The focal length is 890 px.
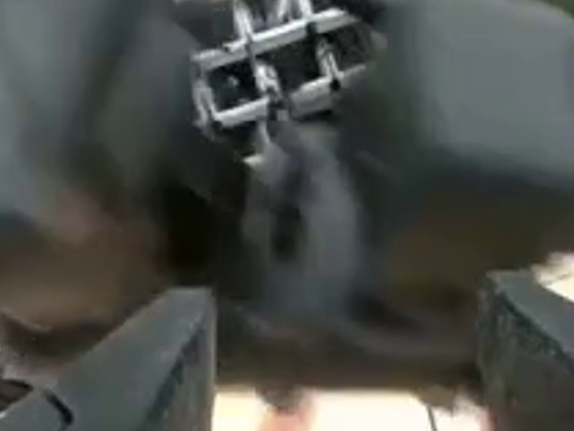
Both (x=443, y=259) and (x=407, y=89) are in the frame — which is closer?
(x=407, y=89)

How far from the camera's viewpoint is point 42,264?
0.151 metres

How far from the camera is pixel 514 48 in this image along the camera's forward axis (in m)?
0.163

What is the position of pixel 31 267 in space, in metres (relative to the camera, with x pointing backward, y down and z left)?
(-0.152, 0.009, 0.044)

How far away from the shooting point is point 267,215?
0.205 m

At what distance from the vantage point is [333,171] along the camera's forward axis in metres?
0.201

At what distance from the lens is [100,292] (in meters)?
0.173

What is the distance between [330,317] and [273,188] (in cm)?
3.4

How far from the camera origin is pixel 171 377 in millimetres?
78

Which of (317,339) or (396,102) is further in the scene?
(317,339)

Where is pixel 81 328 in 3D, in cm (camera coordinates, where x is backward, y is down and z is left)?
(-19.0, 2.4, 4.4)

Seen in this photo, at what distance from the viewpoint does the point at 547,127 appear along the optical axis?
0.158 m

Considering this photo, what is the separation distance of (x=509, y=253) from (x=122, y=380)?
0.114 m

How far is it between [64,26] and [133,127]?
2.1 centimetres

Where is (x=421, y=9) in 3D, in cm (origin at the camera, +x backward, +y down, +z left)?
(-16.1, -3.8, -2.4)

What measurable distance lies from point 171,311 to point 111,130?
0.195 feet

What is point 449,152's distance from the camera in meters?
0.152

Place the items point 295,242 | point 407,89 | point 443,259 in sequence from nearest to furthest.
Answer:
1. point 407,89
2. point 443,259
3. point 295,242

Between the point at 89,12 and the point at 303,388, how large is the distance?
10.5 centimetres

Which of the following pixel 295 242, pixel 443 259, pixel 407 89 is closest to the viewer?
pixel 407 89

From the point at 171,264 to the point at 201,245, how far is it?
1.3 centimetres

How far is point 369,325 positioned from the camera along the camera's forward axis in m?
0.197

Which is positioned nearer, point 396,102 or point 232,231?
point 396,102
